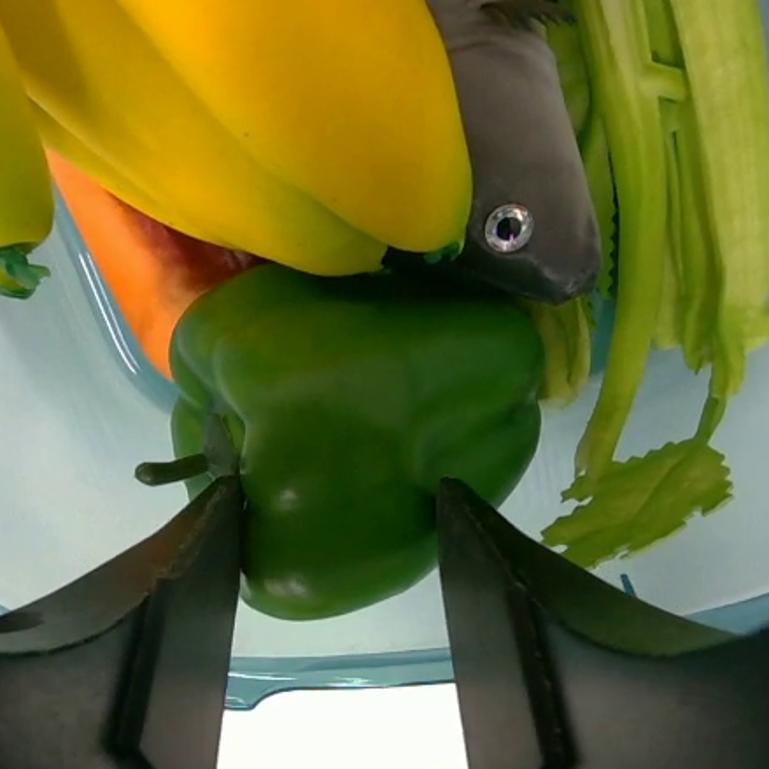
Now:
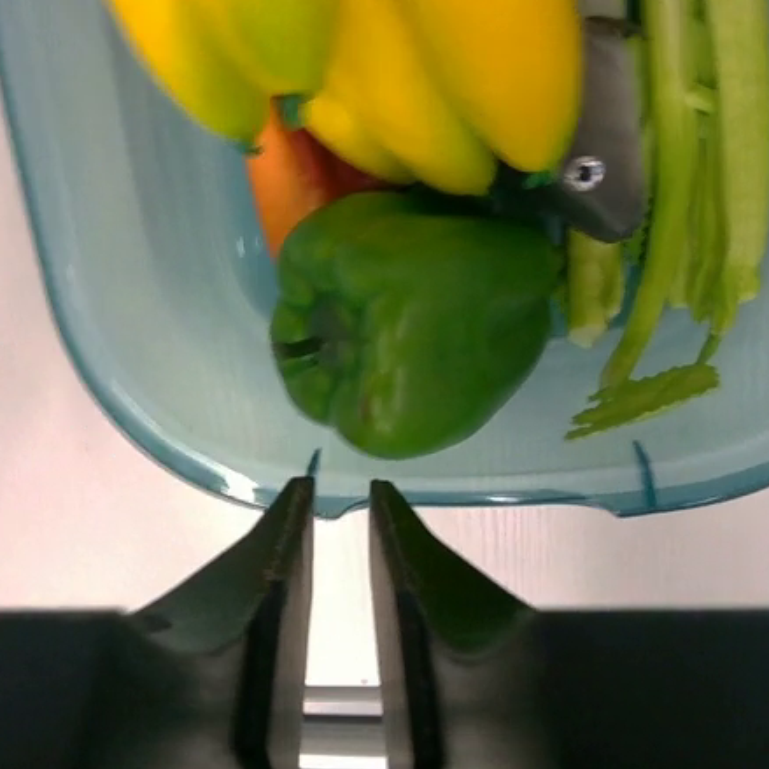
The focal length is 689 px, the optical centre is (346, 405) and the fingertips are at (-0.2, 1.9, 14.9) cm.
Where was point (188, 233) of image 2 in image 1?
[55, 327]
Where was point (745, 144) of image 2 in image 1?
[732, 142]
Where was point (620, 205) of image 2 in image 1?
[567, 258]
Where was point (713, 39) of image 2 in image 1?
out of view
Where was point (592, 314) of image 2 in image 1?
[557, 383]
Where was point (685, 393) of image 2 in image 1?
[686, 506]
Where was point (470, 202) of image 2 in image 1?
[370, 279]
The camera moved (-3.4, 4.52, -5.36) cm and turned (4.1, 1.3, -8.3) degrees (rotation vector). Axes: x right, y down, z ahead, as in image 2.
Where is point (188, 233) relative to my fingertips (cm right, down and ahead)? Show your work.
Match in image 1: (55, 327)
Lens distortion: small
Corrected for the turn = (55, 327) rotated by (-4.1, -1.3, 8.3) degrees = (50, 334)
Shift in x = 50 - 188 = -138 px
Pixels from centre = 50 - 346 = -296 px
Depth = (focal length × move right - pixels from centre × move ahead) / shift = (689 × (-3.4) - (-296) × (-5.36)) / (-138) = (-2342.6 - 1586.56) / (-138) = -3929.16 / (-138) = 28.5 cm
Right of the camera = (x - centre x) × depth / focal length = (188 - 346) × 28.5 / 689 = -6.5 cm
Down from the camera = (y - centre y) × depth / focal length = (233 - 405) × 28.5 / 689 = -7.1 cm
From the fingertips = (right, down, depth) - fingertips = (-6.5, -7.1, 28.5) - (-0.2, 1.9, 14.9) = (-6.3, -9.0, 13.6) cm
Between the fingers? no
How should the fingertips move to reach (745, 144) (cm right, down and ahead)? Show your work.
Match in image 1: (732, 142)
Lens distortion: small
Corrected for the turn = (732, 142) rotated by (-4.1, -1.3, 8.3) degrees = (733, 255)
Shift in y = 255 - 144 = 111 px
Pixels from centre = 255 - 405 = -150 px
Depth = (focal length × move down - pixels from centre × move ahead) / shift = (689 × 4.52 - (-150) × (-5.36)) / 111 = (3114.28 - 804) / 111 = 2310.28 / 111 = 20.8 cm
Right of the camera ≈ 12.2 cm
Down from the camera ≈ -8.0 cm
From the fingertips = (right, down, depth) - fingertips = (12.2, -8.0, 20.8) - (-0.2, 1.9, 14.9) = (12.4, -9.9, 5.9) cm
Between the fingers? no
